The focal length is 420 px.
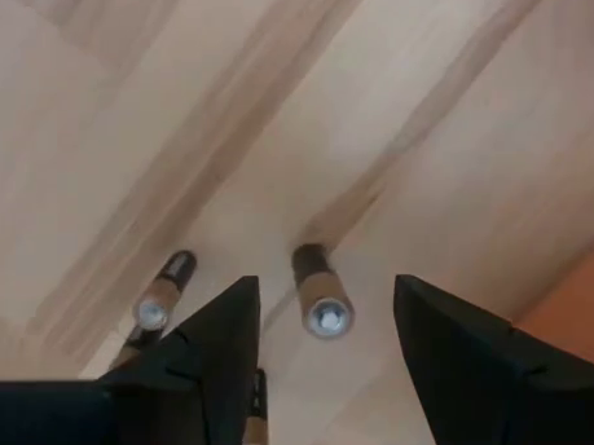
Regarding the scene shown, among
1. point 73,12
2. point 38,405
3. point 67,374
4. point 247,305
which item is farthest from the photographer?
point 67,374

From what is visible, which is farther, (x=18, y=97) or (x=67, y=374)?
(x=67, y=374)

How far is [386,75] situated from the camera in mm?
139

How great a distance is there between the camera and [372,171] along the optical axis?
0.146 meters

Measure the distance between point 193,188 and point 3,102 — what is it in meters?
0.066

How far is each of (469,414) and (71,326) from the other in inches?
5.34

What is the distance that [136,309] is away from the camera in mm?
109

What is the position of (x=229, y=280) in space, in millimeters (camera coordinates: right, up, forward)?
(-24, -21, 150)

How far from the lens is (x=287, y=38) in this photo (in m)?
0.134

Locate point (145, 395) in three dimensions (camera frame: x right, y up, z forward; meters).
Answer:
(-0.015, -0.017, 0.041)

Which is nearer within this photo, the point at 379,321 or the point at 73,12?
the point at 73,12

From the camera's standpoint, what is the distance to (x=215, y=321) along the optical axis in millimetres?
78

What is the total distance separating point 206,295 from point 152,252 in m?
0.024

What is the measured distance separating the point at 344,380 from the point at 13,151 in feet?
0.469

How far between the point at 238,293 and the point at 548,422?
6.2 cm

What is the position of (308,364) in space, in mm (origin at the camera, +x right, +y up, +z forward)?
(4, -54, 159)

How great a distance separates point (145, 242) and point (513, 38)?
142mm

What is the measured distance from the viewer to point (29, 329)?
0.148 meters

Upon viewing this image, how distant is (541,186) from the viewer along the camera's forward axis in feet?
0.497

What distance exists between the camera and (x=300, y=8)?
13.3cm

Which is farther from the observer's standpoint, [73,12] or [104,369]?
[104,369]

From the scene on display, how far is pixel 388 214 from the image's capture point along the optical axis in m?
0.149

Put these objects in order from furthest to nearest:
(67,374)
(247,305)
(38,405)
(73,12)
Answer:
(67,374) > (73,12) > (247,305) > (38,405)
